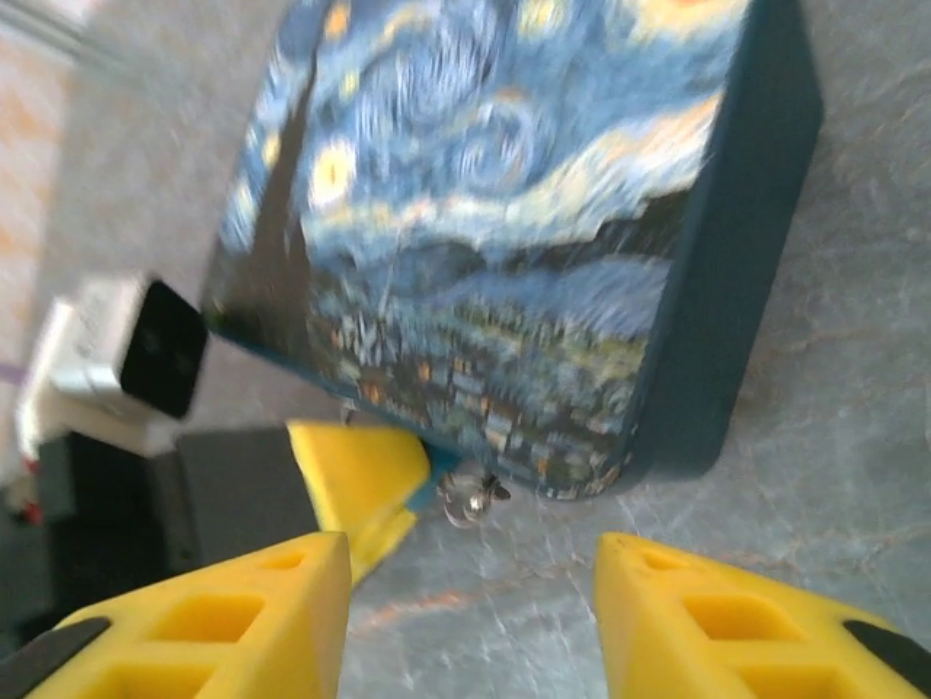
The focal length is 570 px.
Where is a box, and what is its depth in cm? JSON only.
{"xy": [509, 214], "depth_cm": 13.1}
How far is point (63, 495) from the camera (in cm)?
13.5
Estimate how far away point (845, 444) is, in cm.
14.6
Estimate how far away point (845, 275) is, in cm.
15.2
